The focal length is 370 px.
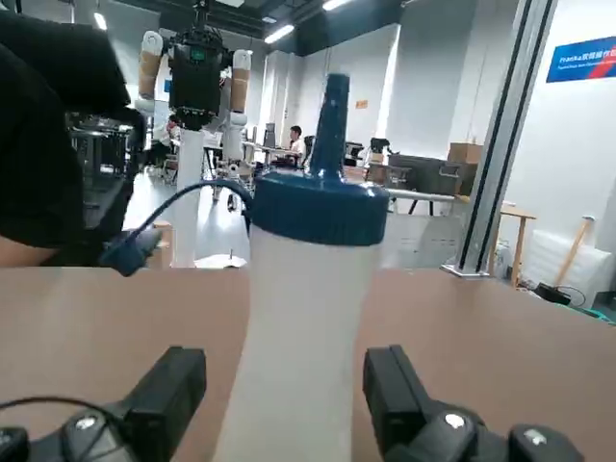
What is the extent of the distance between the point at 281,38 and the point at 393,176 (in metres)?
4.738

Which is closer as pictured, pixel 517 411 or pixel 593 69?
pixel 517 411

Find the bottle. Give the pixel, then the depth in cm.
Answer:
(299,290), 12.4 cm

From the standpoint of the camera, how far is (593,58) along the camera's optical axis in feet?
9.480

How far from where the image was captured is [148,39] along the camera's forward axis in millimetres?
1727

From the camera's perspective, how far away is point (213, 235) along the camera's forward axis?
3.487 m

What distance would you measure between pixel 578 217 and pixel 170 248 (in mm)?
3056

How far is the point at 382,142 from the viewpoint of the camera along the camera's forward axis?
4.688m

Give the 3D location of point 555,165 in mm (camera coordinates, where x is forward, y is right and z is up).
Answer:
(3125, 2073, 592)

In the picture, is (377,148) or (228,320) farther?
(377,148)

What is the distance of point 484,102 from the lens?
4199 millimetres

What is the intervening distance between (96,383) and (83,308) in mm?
118

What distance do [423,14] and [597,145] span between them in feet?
10.722

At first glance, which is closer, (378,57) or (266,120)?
(378,57)

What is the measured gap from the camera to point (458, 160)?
2.746 meters

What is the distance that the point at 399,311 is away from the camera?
1.427 feet

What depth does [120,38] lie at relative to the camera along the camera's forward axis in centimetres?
622.8

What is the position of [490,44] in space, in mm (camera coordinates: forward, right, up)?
(4169, 2027, 2151)
